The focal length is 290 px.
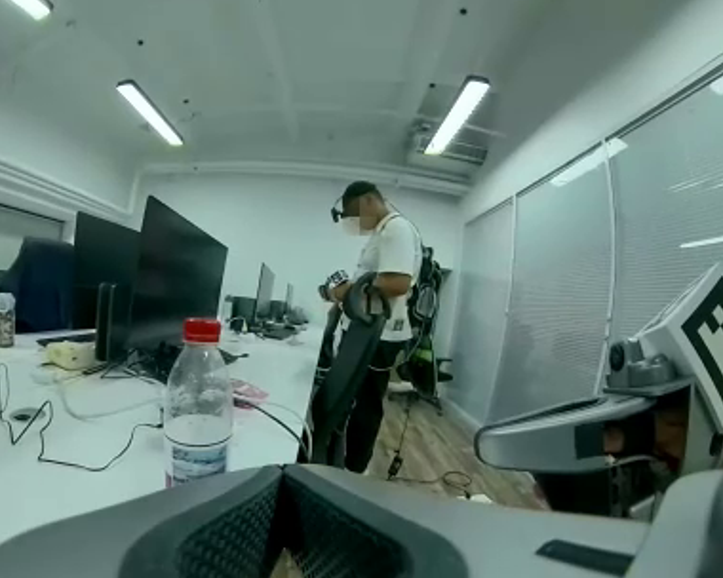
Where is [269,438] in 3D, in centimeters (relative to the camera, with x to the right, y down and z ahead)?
(-16.0, 27.7, 46.6)

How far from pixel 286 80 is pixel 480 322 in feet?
11.126

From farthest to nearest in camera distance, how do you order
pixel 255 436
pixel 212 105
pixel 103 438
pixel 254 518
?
pixel 212 105 → pixel 255 436 → pixel 103 438 → pixel 254 518

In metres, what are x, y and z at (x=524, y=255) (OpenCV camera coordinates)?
(1.518, -0.329, 2.693)

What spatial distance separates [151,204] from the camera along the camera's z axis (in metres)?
0.534

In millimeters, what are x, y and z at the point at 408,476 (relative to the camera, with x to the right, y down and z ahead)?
(366, 1206, 1703)

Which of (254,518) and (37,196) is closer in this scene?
(254,518)

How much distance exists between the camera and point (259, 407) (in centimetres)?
57.1

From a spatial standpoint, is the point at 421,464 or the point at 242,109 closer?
the point at 421,464

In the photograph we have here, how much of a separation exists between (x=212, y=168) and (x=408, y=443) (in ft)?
13.382

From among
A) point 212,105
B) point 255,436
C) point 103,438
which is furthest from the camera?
point 212,105

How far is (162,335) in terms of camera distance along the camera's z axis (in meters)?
0.654

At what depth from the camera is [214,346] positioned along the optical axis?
221 mm

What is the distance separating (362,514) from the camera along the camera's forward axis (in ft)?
0.194

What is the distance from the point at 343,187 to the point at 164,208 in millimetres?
3570

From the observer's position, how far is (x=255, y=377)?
0.838 metres

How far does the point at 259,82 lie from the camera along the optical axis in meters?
2.824

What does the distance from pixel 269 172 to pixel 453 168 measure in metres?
2.455

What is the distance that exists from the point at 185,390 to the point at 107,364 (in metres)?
0.714

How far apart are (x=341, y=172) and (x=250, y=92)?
59.19 inches

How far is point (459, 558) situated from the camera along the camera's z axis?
0.146 ft

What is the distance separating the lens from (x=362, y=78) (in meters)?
2.968
